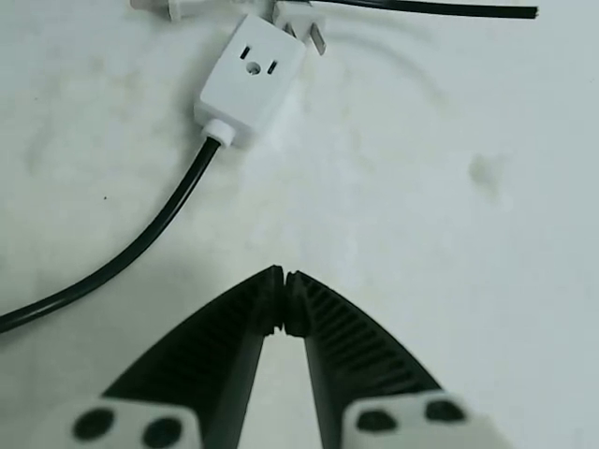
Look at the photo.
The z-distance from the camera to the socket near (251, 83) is 16.2 cm.
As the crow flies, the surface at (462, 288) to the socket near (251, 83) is 12.5 cm.
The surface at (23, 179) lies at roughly 14.9 cm from the camera.
